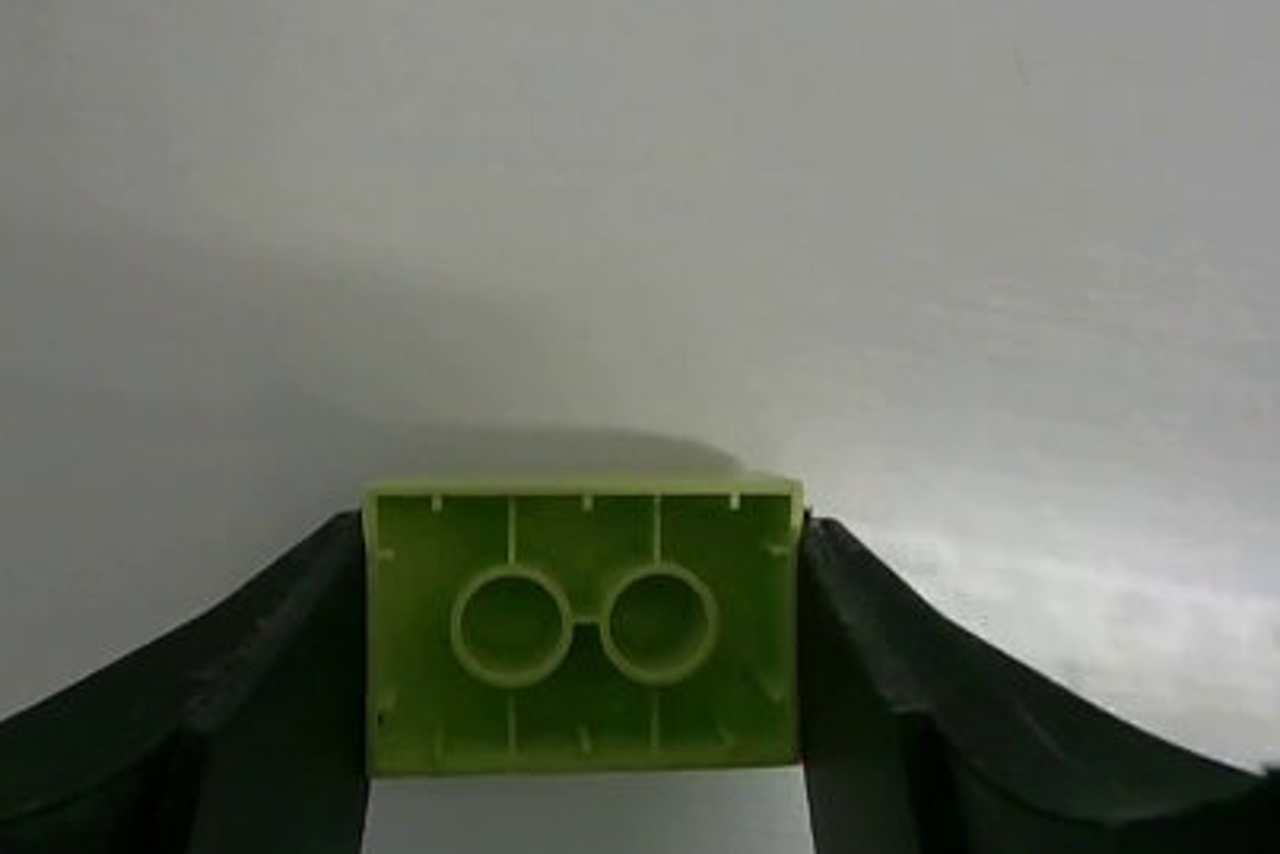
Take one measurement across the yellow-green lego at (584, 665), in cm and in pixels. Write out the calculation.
True size ~ 3.1 cm
Edge pixels: (582, 479), (586, 768)
Apparent size = sqrt((586 - 582)**2 + (768 - 479)**2) = 289 px
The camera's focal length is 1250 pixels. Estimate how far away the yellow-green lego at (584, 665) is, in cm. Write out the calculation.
Distance = focal length * true size / apparent size = 1250 * 3.1 / 289 = 13.4 cm
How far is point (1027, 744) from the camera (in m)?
0.08
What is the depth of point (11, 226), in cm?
14.6
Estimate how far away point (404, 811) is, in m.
0.15
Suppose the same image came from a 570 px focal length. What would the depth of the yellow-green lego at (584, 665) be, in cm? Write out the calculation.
Distance = focal length * true size / apparent size = 570 * 3.1 / 289 = 6.1 cm
